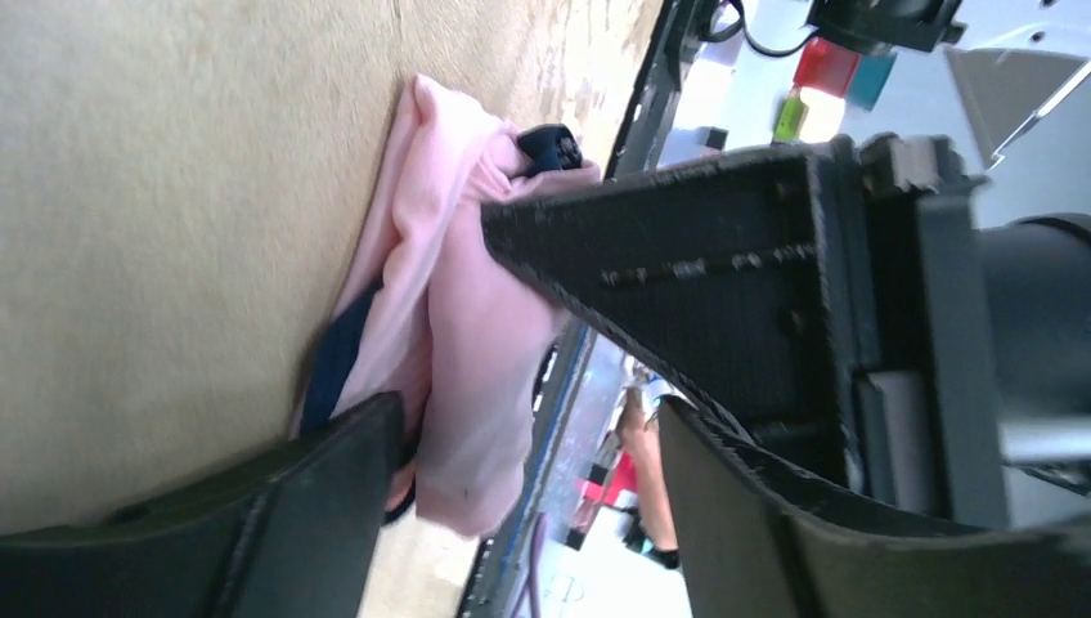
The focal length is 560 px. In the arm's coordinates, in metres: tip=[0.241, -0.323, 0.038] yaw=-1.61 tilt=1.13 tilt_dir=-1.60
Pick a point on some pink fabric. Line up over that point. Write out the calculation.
Pink fabric: pixel (459, 331)
Spot straight below the gripper: (518, 400)
Offset right in the image ≈ -0.002 m
Offset up in the image ≈ 0.023 m
Image right, in the arm's axes = (cos(yaw), sin(yaw)) = (cos(-1.61), sin(-1.61)) = (-0.039, -0.999)
Image up, in the arm's axes = (-sin(yaw), cos(yaw)) = (0.999, -0.039)
Move = offset right × image right + offset up × image up = -0.002 × (-0.039, -0.999) + 0.023 × (0.999, -0.039) = (0.023, 0.001) m
New position = tip + move = (0.241, -0.323) + (0.023, 0.001) = (0.264, -0.322) m
Length of the move = √(0.023² + 0.001²) = 0.023 m
Lined up to begin with (within 0.02 m)? 0.023 ≥ 0.02, so no
